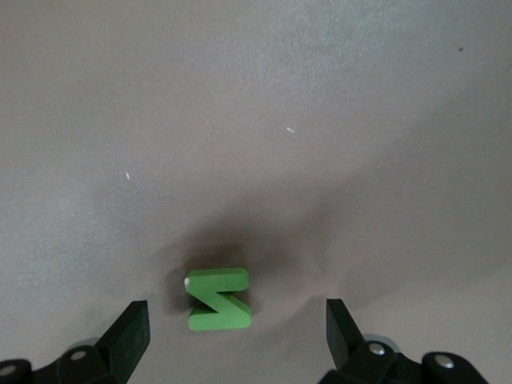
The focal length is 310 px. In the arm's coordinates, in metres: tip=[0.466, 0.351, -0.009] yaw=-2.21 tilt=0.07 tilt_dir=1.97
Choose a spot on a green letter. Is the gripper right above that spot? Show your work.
Green letter: at (218, 299)
Spot straight below the gripper: (237, 305)
Gap right in the picture ≈ -0.008 m
Gap up in the picture ≈ 0.010 m
Picture right, in the arm's axes = (cos(yaw), sin(yaw)) = (cos(-2.21), sin(-2.21)) = (-0.597, -0.803)
Picture up, in the arm's axes = (-sin(yaw), cos(yaw)) = (0.803, -0.597)
Move = gap right × picture right + gap up × picture up = -0.008 × (-0.597, -0.803) + 0.010 × (0.803, -0.597) = (0.013, 0.000) m
New position = tip + move = (0.466, 0.351) + (0.013, 0.000) = (0.479, 0.351) m
Distance to move = √(0.013² + 0.000²) = 0.013 m
Lined up (within 0.02 m)? 0.013 < 0.02, so yes
